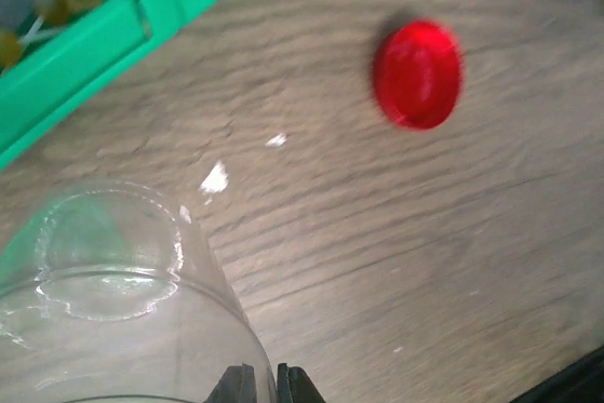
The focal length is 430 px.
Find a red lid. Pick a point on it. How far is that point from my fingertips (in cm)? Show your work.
Where the fingertips would meet: pixel (265, 391), depth ≈ 9.5 cm
Red lid: pixel (417, 70), depth ≈ 26.9 cm
Ahead = object depth − fingertip depth = 26.9 − 9.5 = 17.4 cm
Right of the fingertips ≈ 9.8 cm
Down from the fingertips ≈ -14.1 cm
Straight-line distance = √(ahead² + right² + down²) = √(17.4² + 9.8² + (-14.1)²) = 24.4 cm
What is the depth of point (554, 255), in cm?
36.6
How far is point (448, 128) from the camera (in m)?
0.291
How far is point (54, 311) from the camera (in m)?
0.143
